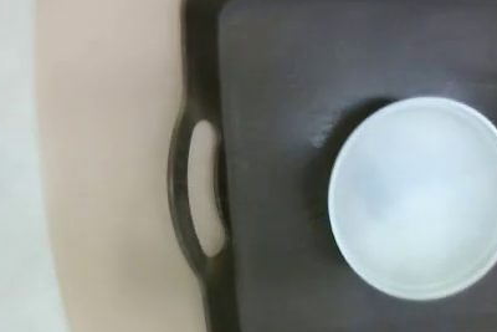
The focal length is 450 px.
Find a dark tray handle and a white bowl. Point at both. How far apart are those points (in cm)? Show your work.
Dark tray handle: pixel (198, 260), depth ≈ 29.5 cm
White bowl: pixel (424, 183), depth ≈ 29.0 cm
Offset in the image plane ≈ 15.9 cm
Depth offset = 29.5 - 29.0 = 0.5 cm
Total distance = √(offset in the image plane² + depth offset²) = √(15.9² + 0.5²) = 15.9 cm
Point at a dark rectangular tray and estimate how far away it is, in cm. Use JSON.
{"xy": [302, 42], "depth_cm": 27.4}
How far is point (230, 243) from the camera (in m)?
0.298
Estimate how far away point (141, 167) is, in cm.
27.9
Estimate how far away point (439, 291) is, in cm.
28.9
